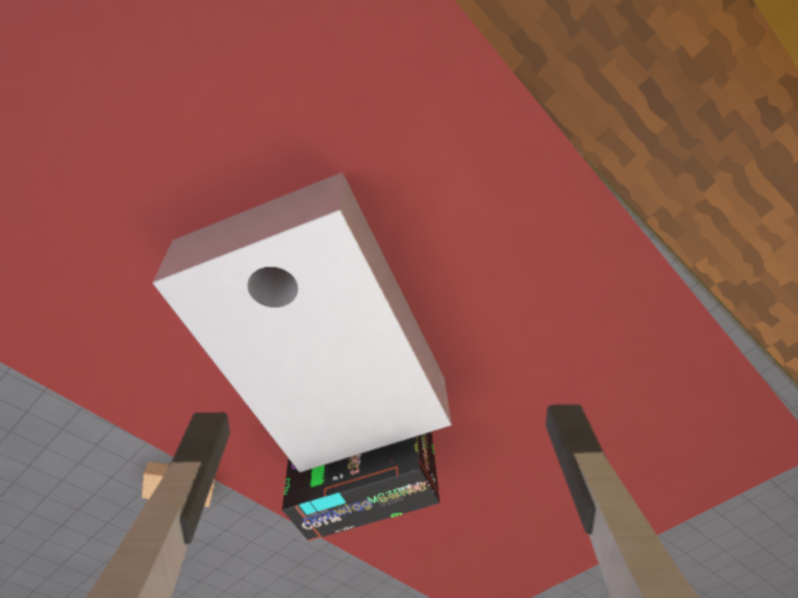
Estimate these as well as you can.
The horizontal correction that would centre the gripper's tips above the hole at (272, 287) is 9.2 centimetres.
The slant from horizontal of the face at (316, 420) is 0°.
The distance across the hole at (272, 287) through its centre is 2.7 centimetres.
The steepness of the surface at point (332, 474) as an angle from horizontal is 90°.
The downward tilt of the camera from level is 54°.
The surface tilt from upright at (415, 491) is 90°.
